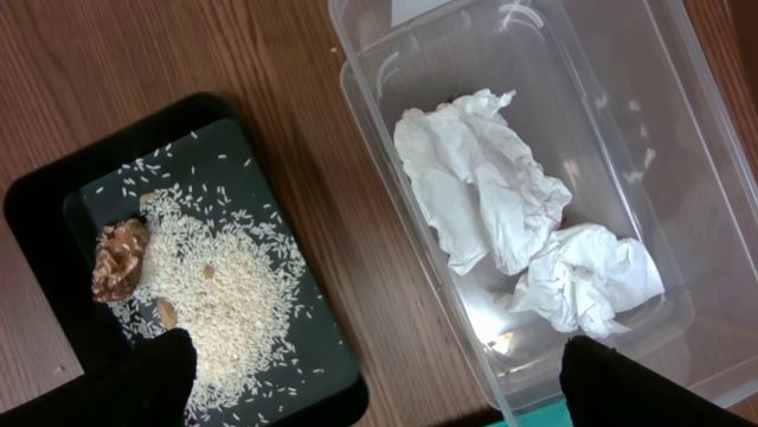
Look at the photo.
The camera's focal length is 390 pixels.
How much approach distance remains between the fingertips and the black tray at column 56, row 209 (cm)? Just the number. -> 21.0
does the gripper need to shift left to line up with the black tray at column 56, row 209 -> yes
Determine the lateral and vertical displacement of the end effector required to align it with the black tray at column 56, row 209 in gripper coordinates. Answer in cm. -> left: 26.5, down: 6.1
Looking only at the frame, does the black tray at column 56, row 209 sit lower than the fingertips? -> no
